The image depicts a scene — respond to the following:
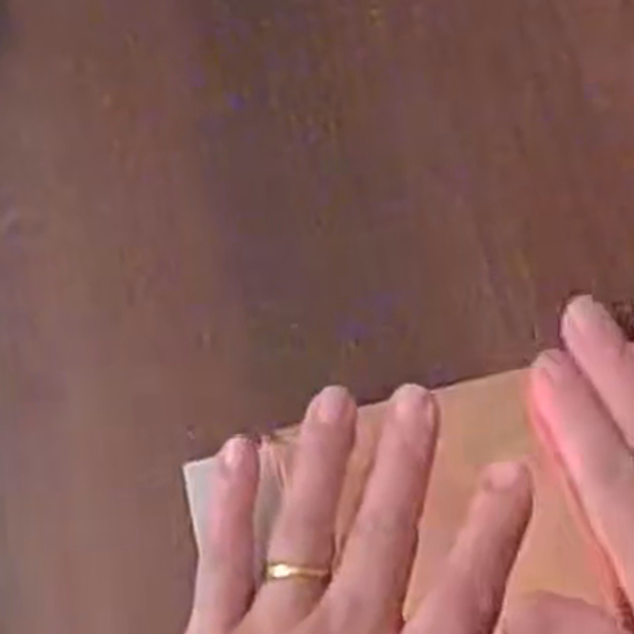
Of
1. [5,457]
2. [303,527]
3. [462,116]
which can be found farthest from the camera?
[462,116]

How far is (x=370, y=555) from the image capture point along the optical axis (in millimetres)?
321

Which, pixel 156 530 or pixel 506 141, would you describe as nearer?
pixel 156 530

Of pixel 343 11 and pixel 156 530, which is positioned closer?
pixel 156 530

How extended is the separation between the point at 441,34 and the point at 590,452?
0.542 ft

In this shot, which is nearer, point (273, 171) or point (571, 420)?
point (571, 420)

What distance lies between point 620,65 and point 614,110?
0.018m

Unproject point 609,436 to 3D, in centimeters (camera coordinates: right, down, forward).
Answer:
(8.8, 3.6, 33.4)

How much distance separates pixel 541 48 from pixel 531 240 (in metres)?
0.075

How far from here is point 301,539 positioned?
12.89 inches

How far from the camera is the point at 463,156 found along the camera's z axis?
39.5cm

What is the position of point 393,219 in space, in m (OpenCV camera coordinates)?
(0.026, -0.033, 0.389)

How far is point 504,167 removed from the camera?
39.1cm

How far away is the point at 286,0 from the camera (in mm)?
419

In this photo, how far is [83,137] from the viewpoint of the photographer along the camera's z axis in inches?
15.81

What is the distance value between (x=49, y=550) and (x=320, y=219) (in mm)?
140

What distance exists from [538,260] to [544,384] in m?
0.047

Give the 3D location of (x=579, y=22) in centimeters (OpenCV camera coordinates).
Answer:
(9.4, -10.5, 41.0)

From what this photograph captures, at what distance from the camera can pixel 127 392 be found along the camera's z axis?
14.53 inches

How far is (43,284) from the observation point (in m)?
0.385

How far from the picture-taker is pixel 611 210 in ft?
1.255

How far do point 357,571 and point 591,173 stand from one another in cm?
16.3

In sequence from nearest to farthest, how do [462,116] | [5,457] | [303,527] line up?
[303,527]
[5,457]
[462,116]
